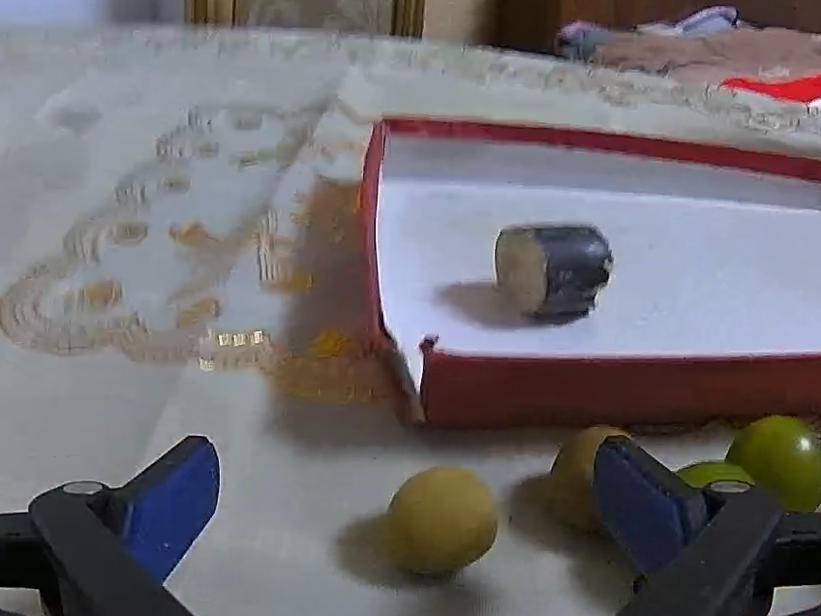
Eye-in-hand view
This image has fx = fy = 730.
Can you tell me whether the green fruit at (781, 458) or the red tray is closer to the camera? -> The green fruit is closest.
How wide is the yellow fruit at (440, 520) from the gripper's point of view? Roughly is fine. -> 3 centimetres wide.
